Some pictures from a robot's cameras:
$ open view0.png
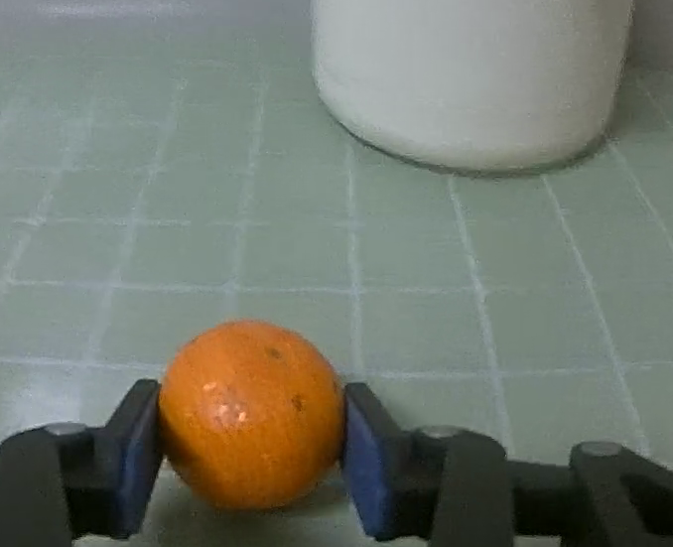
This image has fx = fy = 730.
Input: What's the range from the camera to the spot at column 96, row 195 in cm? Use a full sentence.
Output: Measured from the camera, the spot at column 96, row 195 is 25.2 cm away.
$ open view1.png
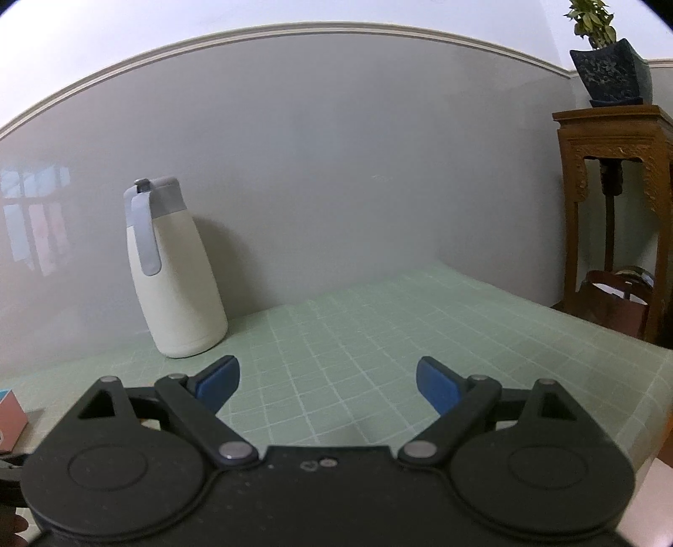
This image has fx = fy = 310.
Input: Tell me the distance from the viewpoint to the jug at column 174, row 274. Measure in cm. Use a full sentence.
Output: Looking through the camera, the jug at column 174, row 274 is about 38.0 cm away.
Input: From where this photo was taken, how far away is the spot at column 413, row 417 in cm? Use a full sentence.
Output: Relative to the camera, the spot at column 413, row 417 sits at a depth of 23.6 cm.
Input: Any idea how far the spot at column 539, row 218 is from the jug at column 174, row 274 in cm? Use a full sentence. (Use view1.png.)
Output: Measured point to point, the spot at column 539, row 218 and the jug at column 174, row 274 are 85.7 cm apart.
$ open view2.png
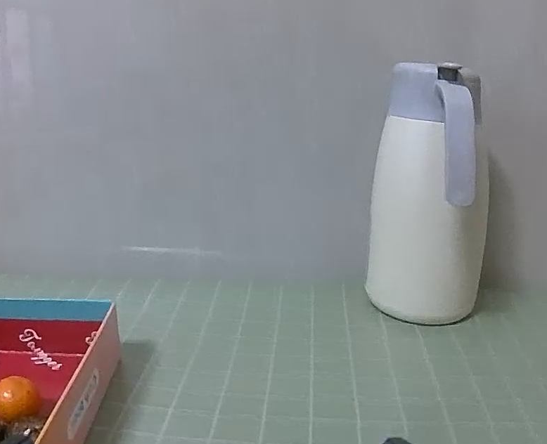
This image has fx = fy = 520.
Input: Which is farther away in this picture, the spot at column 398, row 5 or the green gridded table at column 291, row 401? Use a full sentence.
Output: Checking the spot at column 398, row 5 against the green gridded table at column 291, row 401, the farther from the camera turns out to be the spot at column 398, row 5.
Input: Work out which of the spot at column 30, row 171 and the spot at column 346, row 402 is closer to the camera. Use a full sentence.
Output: In this photo, of the spot at column 30, row 171 and the spot at column 346, row 402, the one closer to the camera is the spot at column 346, row 402.
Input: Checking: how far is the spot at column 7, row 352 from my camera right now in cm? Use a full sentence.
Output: Looking through the camera, the spot at column 7, row 352 is about 44.1 cm away.
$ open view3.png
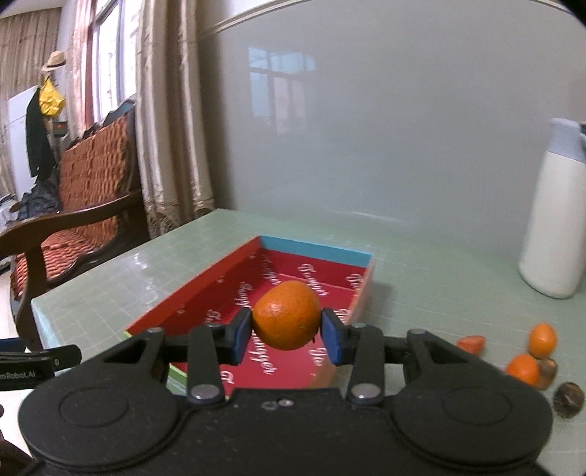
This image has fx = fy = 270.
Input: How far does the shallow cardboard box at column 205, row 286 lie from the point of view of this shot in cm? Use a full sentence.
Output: The shallow cardboard box at column 205, row 286 appears at a camera distance of 29.7 cm.
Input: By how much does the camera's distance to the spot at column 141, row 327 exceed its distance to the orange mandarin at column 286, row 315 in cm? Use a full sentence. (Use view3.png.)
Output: The depth offset of the spot at column 141, row 327 relative to the orange mandarin at column 286, row 315 is 9.8 cm.
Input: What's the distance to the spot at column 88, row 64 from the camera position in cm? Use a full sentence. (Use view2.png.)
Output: The estimated depth of the spot at column 88, row 64 from the camera is 61.3 cm.
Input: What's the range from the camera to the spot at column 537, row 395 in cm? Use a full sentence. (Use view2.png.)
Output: The camera is separated from the spot at column 537, row 395 by 39.9 cm.
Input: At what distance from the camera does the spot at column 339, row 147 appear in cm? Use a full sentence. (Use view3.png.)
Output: The spot at column 339, row 147 sits 51.6 cm from the camera.
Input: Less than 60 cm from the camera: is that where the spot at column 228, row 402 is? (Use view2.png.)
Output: Yep
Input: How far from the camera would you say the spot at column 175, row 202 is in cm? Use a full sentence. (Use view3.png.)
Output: The distance between the camera and the spot at column 175, row 202 comes out to 70.3 cm.
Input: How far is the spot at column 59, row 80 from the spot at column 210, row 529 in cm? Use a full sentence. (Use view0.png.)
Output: The spot at column 59, row 80 and the spot at column 210, row 529 are 25.1 cm apart.
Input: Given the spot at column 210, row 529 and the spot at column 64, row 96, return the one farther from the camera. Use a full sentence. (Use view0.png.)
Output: Comparing the spot at column 210, row 529 with the spot at column 64, row 96, the object at greater depth is the spot at column 64, row 96.
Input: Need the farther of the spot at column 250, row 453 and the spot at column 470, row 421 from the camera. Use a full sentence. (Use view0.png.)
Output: Between the spot at column 250, row 453 and the spot at column 470, row 421, the one lying at greater depth is the spot at column 470, row 421.
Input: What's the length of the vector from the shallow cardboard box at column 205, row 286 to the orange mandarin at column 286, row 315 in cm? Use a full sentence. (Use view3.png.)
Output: The segment joining the shallow cardboard box at column 205, row 286 and the orange mandarin at column 286, row 315 has a length of 20.0 cm.
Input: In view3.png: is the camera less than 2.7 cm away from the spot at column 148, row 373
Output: Nope
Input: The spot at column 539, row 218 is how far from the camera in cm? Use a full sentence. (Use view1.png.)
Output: As far as I can tell, the spot at column 539, row 218 is 70.0 cm from the camera.
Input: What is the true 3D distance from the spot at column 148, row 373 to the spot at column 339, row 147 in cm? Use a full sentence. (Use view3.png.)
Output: The spot at column 339, row 147 lies at a distance from the spot at column 148, row 373 of about 53.5 cm.
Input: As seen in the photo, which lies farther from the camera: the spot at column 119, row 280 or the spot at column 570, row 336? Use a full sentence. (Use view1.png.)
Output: Comparing the spot at column 570, row 336 and the spot at column 119, row 280, the more distant object is the spot at column 119, row 280.
